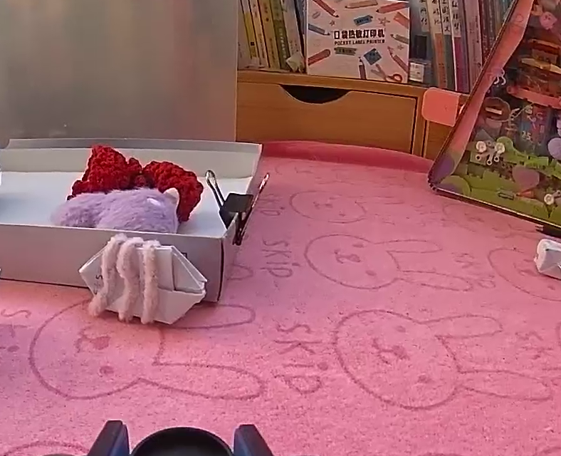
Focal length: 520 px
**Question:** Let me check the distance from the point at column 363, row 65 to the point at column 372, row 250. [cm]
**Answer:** Approximately 30.0 centimetres

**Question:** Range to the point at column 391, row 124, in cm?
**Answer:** Approximately 59.4 centimetres

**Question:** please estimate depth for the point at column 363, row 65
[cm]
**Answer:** Approximately 58.0 centimetres

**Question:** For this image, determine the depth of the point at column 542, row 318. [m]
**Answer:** Approximately 0.291 metres

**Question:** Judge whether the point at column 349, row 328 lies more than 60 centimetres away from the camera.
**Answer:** No

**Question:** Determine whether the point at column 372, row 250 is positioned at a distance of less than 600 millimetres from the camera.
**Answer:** Yes

